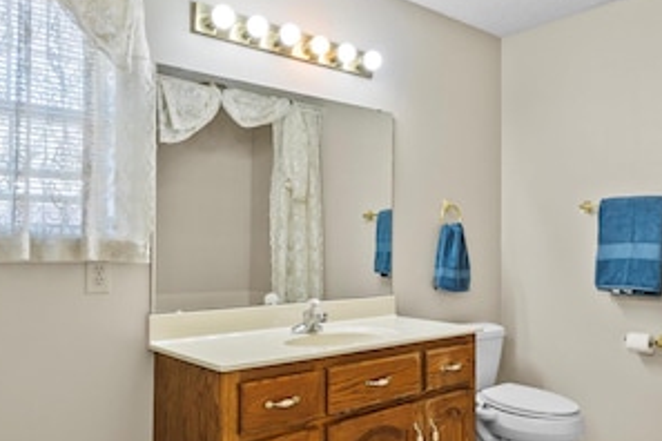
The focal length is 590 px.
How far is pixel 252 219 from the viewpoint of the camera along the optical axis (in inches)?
96.4

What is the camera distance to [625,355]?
290 cm

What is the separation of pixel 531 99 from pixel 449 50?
57 cm

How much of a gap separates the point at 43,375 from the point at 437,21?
2.52 metres

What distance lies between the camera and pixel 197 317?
89.6 inches

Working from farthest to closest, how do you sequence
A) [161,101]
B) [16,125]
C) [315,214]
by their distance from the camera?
[315,214], [161,101], [16,125]

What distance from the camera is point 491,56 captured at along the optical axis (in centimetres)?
347

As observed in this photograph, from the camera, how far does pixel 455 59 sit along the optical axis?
129 inches

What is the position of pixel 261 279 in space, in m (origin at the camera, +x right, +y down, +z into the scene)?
(-0.28, 0.25, 2.48)

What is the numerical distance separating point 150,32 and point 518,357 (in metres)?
2.58

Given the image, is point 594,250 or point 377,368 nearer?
point 377,368

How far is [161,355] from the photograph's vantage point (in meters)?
2.11

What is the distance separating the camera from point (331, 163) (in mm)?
2718

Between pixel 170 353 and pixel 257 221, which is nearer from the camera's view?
pixel 170 353

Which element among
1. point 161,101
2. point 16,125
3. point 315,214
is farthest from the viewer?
point 315,214

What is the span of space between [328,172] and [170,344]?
1.05 m

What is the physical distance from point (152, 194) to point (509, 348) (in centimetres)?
227

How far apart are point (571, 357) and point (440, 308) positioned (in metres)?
0.76

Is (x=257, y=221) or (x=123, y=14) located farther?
(x=257, y=221)

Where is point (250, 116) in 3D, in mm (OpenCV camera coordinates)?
(-325, -426, 2457)

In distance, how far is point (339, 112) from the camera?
2764 millimetres

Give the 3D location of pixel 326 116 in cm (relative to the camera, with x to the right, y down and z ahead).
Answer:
(-1, -47, 271)

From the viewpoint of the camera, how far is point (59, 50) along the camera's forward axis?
196 cm
